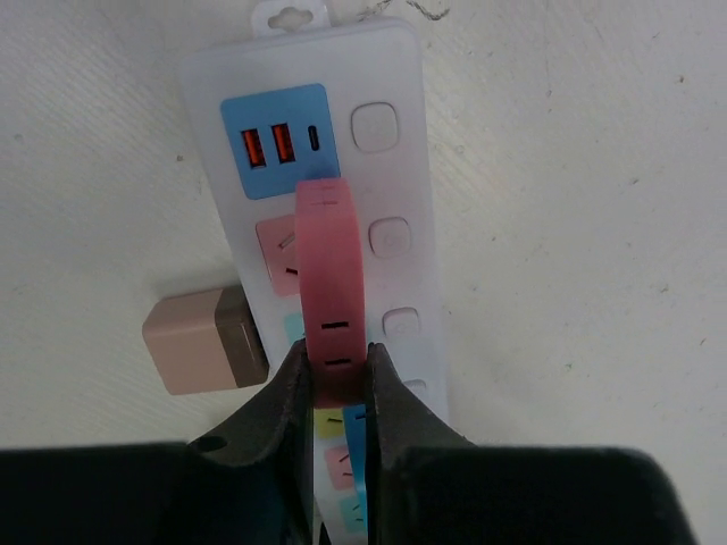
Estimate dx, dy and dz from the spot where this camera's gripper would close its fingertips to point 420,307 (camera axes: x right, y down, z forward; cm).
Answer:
(2.8, -1.2, 2.6)

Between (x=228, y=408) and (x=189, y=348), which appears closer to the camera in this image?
(x=189, y=348)

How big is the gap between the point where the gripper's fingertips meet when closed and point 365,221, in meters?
0.044

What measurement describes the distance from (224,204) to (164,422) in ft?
0.492

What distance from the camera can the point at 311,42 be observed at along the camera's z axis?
0.126 meters

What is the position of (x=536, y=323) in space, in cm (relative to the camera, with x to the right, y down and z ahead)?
(9.1, 2.6, 24.3)

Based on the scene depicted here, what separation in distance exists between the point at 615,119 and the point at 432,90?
0.282ft

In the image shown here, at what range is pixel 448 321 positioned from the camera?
232 mm

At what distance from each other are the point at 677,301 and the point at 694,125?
0.102 meters

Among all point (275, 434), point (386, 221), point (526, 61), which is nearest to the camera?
point (275, 434)

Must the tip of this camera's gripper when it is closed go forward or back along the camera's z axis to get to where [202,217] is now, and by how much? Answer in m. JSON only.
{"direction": "forward", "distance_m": 0.037}

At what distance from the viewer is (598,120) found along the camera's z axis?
193 millimetres

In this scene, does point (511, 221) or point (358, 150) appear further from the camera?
point (511, 221)

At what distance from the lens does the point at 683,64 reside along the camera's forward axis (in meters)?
0.187

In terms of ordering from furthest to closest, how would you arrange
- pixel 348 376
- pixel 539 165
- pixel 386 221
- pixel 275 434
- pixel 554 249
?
1. pixel 554 249
2. pixel 539 165
3. pixel 386 221
4. pixel 348 376
5. pixel 275 434

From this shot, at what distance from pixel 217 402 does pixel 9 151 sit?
0.144 metres

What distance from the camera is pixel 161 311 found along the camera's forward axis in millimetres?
192

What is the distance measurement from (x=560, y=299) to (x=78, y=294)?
0.235 meters

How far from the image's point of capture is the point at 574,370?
10.44 inches

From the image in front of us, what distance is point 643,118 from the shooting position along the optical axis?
19.6 centimetres

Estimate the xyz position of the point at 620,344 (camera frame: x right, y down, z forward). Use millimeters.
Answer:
(149, 41, 262)

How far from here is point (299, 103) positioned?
13.2cm

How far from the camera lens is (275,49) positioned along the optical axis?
125mm

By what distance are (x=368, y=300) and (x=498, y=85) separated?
0.102m

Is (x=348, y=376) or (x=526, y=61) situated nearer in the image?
(x=348, y=376)

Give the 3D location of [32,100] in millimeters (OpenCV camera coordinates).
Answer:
(-121, -63, 156)

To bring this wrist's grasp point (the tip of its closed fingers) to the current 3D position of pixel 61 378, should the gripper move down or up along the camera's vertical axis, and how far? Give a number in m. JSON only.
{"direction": "down", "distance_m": 0.025}
